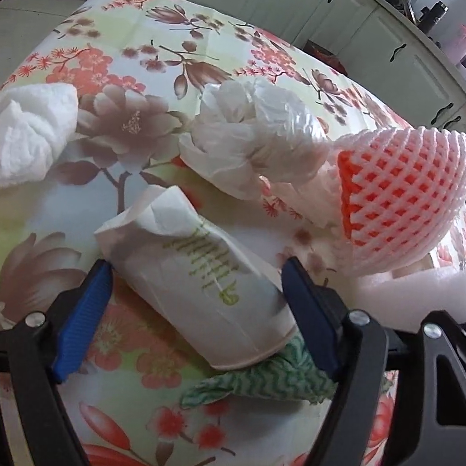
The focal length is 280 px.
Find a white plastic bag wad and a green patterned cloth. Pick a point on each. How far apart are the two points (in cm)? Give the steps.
White plastic bag wad: at (253, 139), depth ≈ 13.8 cm
Green patterned cloth: at (258, 381), depth ≈ 10.5 cm
Gap in the image plane ≈ 11.4 cm
Depth gap = 13.8 - 10.5 = 3.3 cm
Distance = √(gap in the image plane² + depth gap²) = √(11.4² + 3.3²) = 11.9 cm
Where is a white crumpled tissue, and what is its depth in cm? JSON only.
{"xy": [13, 136], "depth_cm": 10.6}
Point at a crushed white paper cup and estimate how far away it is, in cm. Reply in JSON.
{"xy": [199, 283], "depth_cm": 10.7}
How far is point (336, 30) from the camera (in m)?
1.296
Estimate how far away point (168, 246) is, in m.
0.106
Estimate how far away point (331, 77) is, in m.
0.351
